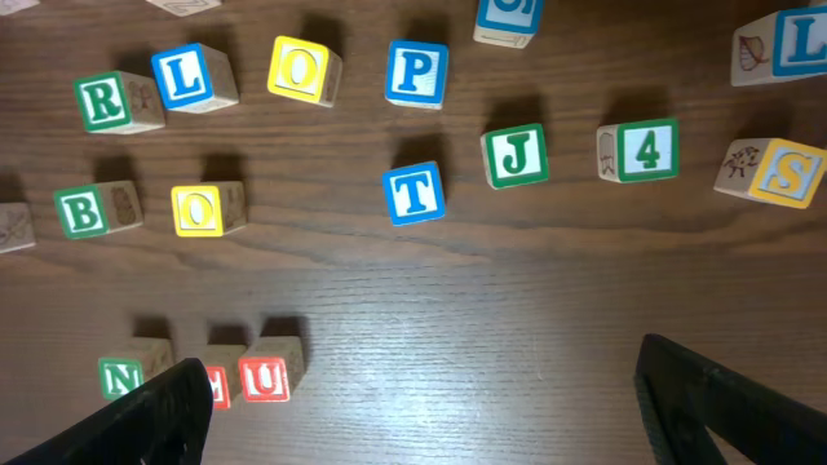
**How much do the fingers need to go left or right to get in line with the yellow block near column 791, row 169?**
right 19 centimeters

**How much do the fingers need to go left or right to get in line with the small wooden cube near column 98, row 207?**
left 19 centimeters

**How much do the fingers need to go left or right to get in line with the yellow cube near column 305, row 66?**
left 6 centimeters

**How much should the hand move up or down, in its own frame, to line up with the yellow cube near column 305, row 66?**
up 6 centimeters

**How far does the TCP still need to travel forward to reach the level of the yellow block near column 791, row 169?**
13 centimeters

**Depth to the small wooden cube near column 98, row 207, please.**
25 centimeters

